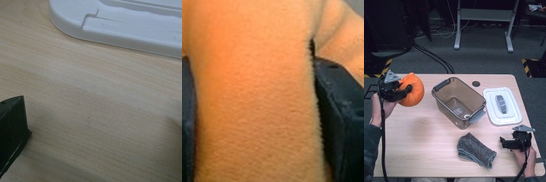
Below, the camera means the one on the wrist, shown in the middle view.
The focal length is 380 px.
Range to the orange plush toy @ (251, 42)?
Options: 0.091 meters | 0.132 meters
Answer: 0.091 meters
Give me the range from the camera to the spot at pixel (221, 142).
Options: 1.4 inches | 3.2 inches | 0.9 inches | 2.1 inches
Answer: 3.2 inches
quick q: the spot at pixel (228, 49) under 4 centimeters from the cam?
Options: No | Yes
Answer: No
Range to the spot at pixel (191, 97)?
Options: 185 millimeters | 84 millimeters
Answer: 84 millimeters
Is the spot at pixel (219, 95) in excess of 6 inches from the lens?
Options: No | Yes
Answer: No
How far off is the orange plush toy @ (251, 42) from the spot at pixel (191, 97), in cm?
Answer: 2.0 centimeters
